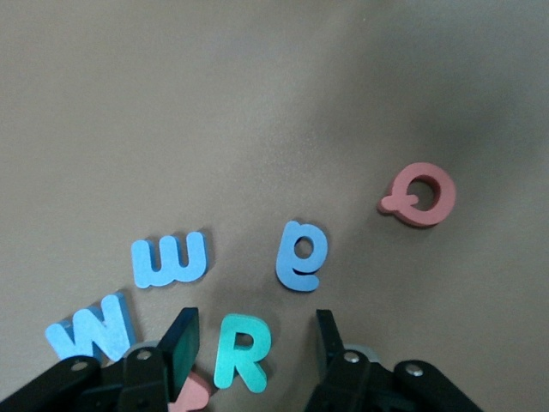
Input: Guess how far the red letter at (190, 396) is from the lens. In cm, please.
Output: 15.7 centimeters
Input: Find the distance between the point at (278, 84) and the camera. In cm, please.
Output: 18.3 centimeters
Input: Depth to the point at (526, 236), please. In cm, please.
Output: 17.3 centimeters
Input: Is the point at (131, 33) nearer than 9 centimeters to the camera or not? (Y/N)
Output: N
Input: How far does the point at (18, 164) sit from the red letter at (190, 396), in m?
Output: 0.151 meters
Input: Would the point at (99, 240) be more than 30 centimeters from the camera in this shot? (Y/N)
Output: N
